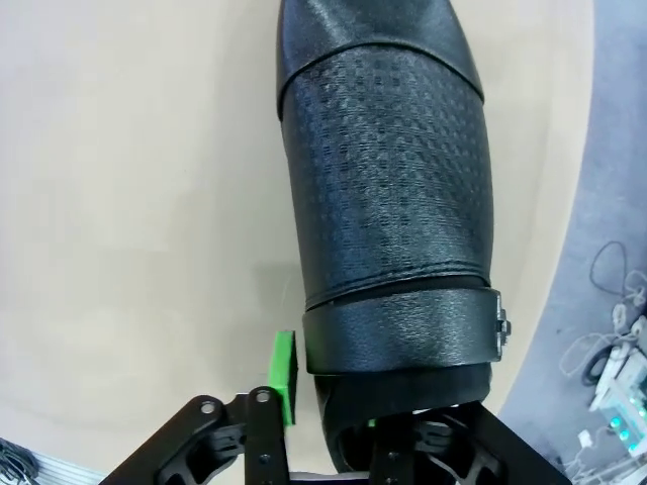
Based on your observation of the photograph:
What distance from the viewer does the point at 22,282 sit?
0.620 ft

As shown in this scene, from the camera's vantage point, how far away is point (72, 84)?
5.62 inches

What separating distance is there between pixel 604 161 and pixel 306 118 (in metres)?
1.403

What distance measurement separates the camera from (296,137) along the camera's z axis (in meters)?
0.123

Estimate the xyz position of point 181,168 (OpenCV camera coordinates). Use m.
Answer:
(-0.069, -0.039, 0.165)

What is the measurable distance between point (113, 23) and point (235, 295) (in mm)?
157

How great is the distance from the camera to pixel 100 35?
13.4 cm

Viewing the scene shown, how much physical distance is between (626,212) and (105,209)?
1.641m

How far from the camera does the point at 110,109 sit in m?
0.151

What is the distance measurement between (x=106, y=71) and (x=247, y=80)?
7.3 centimetres

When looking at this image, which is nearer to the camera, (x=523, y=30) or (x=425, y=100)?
(x=425, y=100)

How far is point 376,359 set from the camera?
95 mm

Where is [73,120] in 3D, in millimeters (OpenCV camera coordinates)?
(-130, -67, 151)

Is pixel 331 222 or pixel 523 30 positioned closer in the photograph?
pixel 331 222

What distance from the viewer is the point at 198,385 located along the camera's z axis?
22.4cm

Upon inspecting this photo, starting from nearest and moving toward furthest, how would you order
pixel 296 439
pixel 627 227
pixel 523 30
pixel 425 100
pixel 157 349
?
1. pixel 425 100
2. pixel 523 30
3. pixel 157 349
4. pixel 296 439
5. pixel 627 227

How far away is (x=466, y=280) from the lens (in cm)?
10.8

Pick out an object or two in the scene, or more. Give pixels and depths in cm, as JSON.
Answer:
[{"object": "shoe", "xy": [389, 202], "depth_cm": 10.9}]
